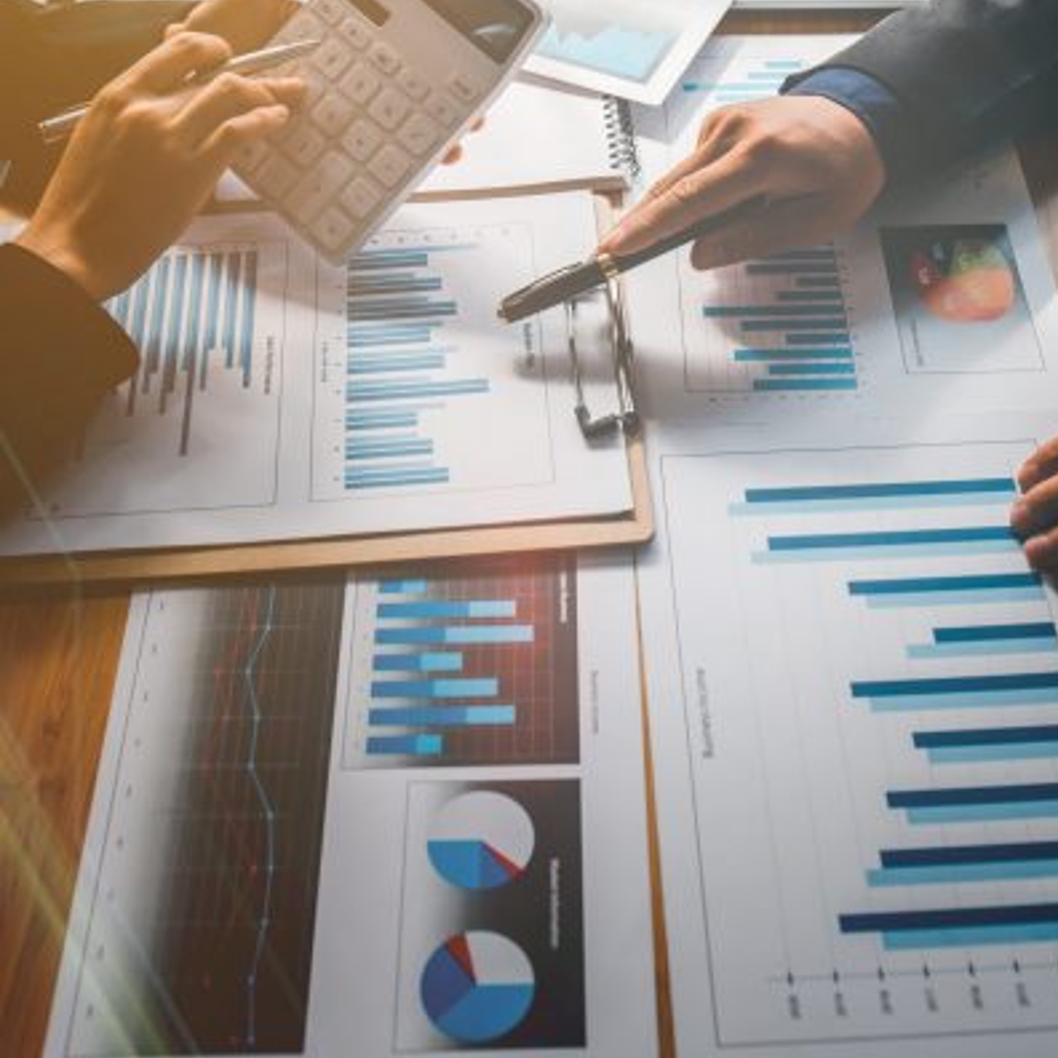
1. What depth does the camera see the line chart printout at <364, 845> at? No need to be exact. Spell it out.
Eighty-five centimetres
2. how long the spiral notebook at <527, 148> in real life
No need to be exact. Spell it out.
Twenty centimetres
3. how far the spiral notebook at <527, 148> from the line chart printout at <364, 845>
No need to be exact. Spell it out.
Thirty-six centimetres
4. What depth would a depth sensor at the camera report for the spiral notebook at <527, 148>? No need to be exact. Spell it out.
One hundred ten centimetres
